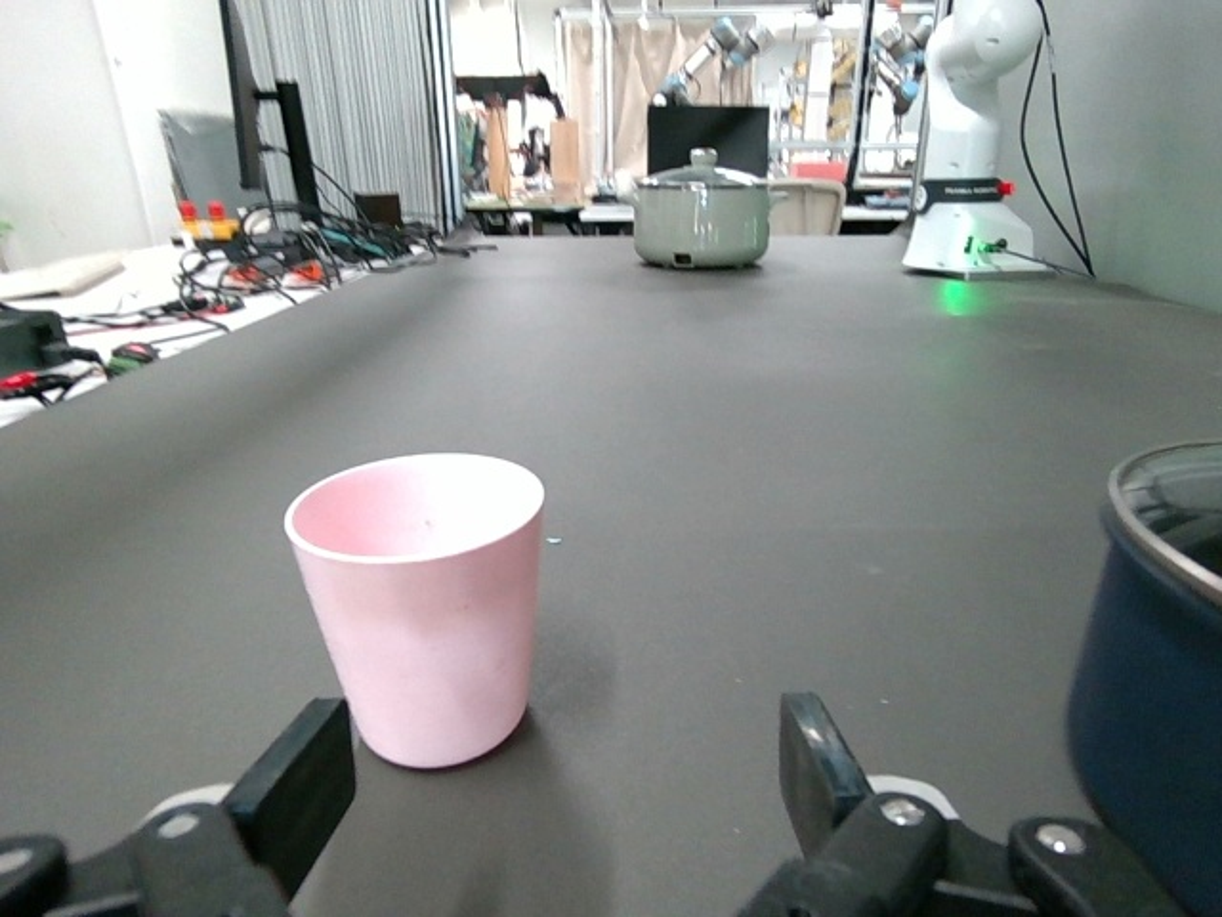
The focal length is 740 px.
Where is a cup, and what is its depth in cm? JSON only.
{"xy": [443, 654], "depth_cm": 21.1}
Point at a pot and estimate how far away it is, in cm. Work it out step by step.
Pixel: (701, 214)
Edges: (635, 210), (770, 205)
Size in the image = √((770 − 635)² + (210 − 205)²) = 135 px
Physical size ≈ 23.6 cm
Depth = focal length × physical size / size in the image = 740 × 23.6 / 135 = 129.4 cm
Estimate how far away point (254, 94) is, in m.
1.314
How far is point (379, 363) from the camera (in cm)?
71.3
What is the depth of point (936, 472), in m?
0.450
